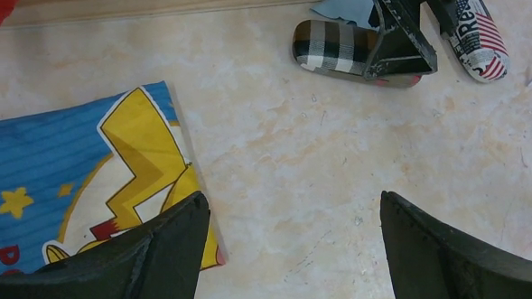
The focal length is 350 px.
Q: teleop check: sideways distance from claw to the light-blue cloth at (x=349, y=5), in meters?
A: 0.067 metres to the right
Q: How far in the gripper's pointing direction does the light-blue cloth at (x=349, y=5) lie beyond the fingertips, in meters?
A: 0.351 metres
